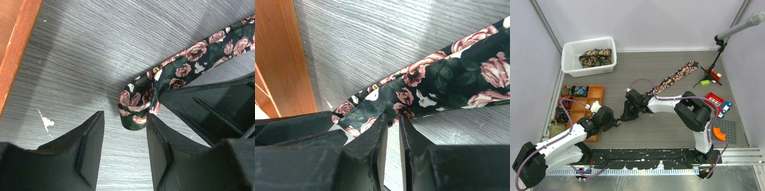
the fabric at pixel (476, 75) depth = 3 in.
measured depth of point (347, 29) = 5 in.
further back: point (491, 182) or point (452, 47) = Point (452, 47).
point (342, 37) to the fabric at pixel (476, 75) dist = 4 in.
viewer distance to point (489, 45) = 3 in.
